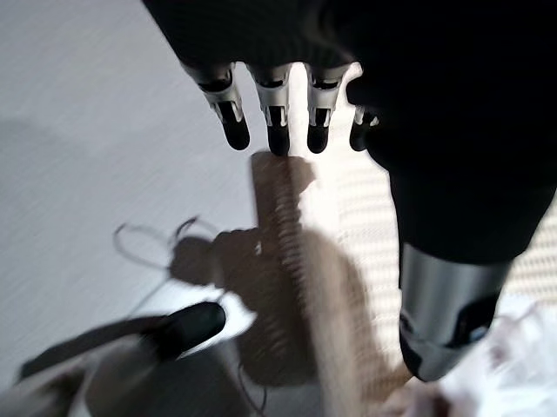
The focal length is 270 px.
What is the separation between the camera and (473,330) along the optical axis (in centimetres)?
9.7

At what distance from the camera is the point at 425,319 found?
0.102 meters

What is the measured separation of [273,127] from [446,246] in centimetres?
13.2

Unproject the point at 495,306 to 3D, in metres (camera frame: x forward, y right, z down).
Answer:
(0.093, 0.072, 0.028)

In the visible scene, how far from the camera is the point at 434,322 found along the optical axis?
0.100 meters

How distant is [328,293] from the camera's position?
271 mm

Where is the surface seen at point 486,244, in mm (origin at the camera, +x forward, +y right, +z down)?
(78, 57, 6)

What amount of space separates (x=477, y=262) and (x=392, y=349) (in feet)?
0.715

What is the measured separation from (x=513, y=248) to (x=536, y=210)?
14 mm

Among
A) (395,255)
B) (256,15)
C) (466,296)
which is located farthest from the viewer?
(395,255)

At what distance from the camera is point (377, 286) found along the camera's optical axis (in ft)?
0.904

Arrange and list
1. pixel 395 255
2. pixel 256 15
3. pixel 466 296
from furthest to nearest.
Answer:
pixel 395 255
pixel 466 296
pixel 256 15

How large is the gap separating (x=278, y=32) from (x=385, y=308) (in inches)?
10.37

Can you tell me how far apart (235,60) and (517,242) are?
0.314 ft

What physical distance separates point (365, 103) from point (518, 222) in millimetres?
51

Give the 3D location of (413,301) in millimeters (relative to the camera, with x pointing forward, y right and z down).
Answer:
(103, 49, 29)

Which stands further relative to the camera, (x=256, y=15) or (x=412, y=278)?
(x=412, y=278)

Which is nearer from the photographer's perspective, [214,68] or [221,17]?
[221,17]

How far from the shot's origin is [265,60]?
0.255ft

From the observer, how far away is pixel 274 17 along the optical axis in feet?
0.210

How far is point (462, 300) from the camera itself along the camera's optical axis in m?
0.091

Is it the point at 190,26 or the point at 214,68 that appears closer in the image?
the point at 190,26

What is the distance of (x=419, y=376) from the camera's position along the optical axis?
0.121 m
